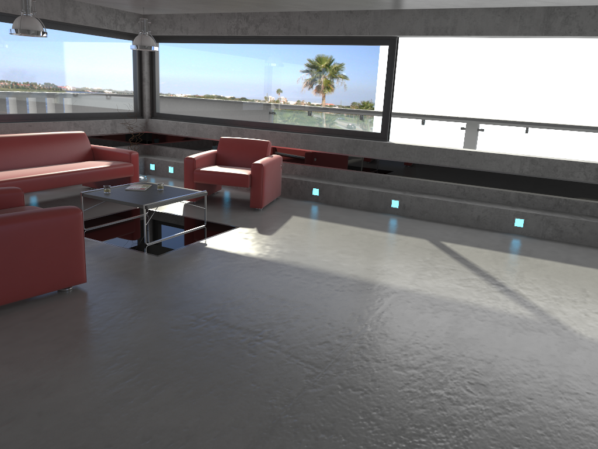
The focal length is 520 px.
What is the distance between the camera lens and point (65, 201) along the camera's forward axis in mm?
7076

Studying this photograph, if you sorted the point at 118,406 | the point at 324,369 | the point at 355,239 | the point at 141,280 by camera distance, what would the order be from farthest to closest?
the point at 355,239 > the point at 141,280 > the point at 324,369 > the point at 118,406

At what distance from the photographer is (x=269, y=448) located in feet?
8.08

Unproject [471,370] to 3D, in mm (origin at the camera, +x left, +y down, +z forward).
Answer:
(-1089, 923, 3268)

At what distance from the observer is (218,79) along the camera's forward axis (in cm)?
906

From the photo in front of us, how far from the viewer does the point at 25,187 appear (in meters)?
5.95

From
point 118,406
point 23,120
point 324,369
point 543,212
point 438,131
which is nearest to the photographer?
point 118,406

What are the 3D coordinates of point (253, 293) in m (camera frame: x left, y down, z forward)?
(0.38, 0.57, 4.29)

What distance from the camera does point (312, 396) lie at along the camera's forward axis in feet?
9.52

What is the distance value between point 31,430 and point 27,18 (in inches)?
192

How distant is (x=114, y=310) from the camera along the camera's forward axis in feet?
12.6

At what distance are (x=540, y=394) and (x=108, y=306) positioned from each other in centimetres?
301

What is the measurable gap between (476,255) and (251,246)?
8.09 ft

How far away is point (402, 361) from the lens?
3343 millimetres

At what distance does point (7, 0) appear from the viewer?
7.10 m

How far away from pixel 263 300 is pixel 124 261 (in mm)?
1569

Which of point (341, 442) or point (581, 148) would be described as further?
point (581, 148)

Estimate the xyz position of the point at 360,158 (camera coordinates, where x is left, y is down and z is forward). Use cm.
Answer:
(-94, -100, 791)

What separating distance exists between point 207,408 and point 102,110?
7534 mm

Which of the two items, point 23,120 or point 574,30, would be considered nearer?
point 574,30

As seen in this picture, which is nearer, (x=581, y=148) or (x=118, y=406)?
(x=118, y=406)

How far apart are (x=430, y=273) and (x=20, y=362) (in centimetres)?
352

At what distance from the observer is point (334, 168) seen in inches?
321
